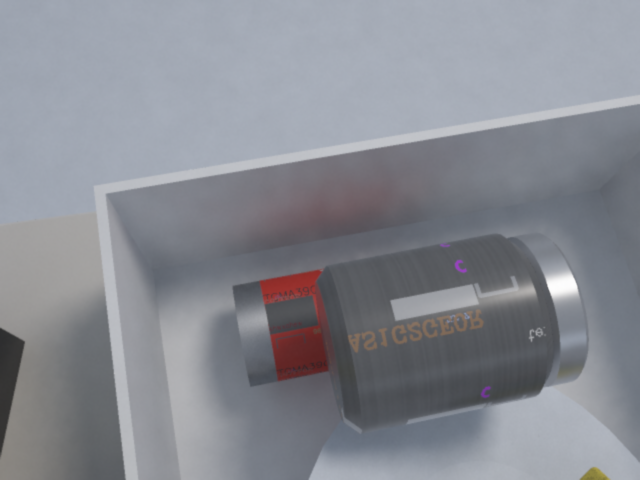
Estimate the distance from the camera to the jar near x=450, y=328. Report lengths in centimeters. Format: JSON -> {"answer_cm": 26.9}
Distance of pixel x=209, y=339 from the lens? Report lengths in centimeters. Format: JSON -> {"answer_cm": 40.9}
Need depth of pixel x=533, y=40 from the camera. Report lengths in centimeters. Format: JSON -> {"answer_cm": 161.6}
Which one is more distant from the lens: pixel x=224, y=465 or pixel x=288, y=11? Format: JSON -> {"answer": "pixel x=288, y=11"}
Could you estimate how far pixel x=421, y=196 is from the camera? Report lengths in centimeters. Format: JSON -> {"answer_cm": 39.7}
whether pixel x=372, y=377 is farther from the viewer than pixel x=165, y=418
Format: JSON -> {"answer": false}
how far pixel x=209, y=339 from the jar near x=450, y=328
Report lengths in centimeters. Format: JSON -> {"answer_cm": 18.3}
